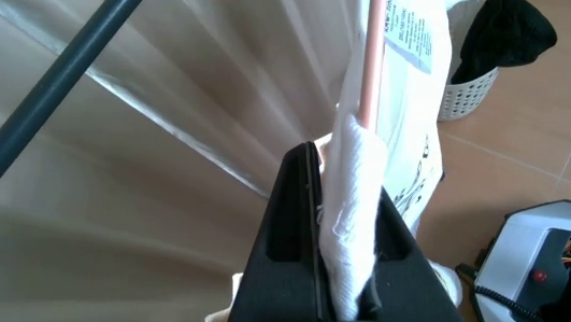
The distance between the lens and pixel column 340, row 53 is 129 cm.
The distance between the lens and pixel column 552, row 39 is 103 cm.
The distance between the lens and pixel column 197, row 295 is 116 cm.
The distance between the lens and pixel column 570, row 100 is 125 cm.
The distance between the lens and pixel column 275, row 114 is 103 cm.
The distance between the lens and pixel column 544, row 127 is 125 cm.
